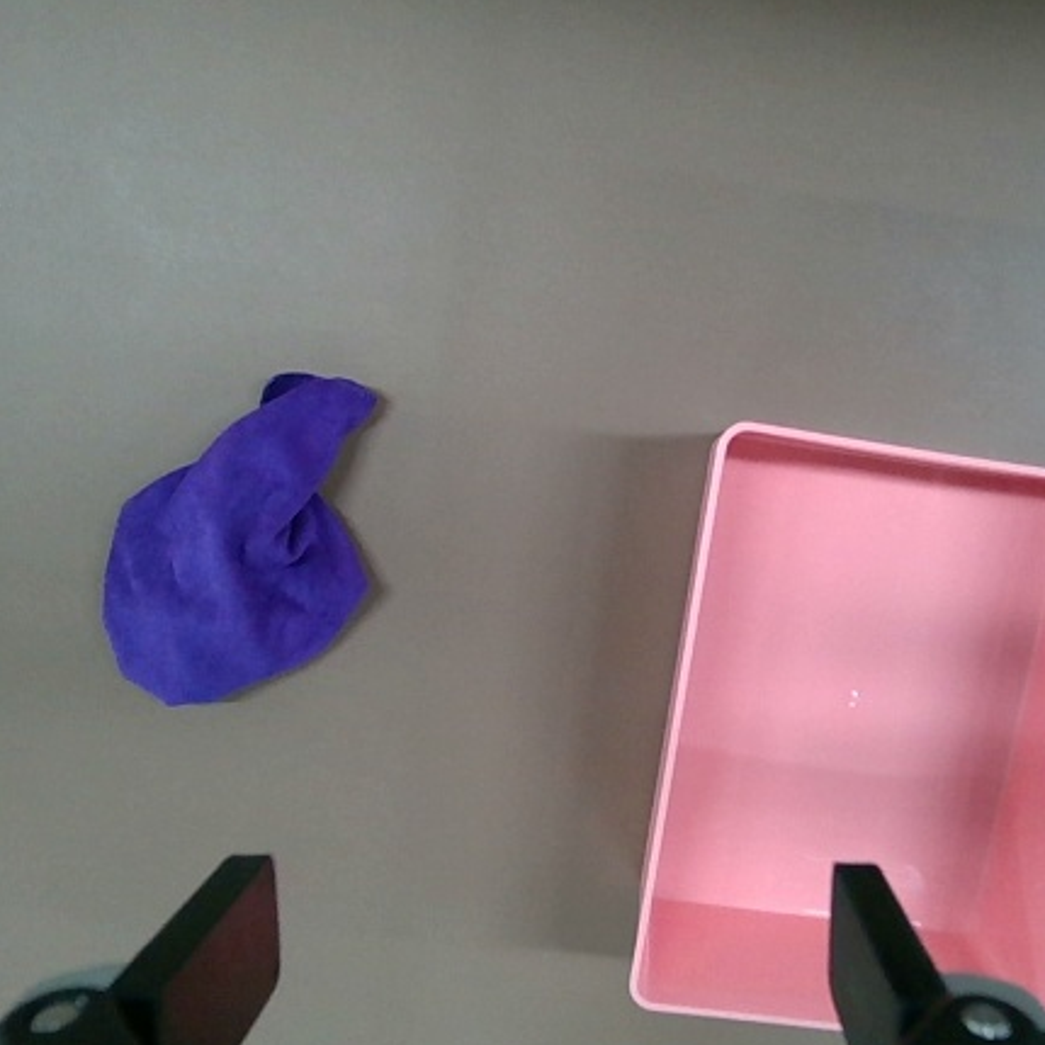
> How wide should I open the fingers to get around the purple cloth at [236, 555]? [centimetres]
about 13.8cm
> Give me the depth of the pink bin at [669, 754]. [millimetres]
about 515mm
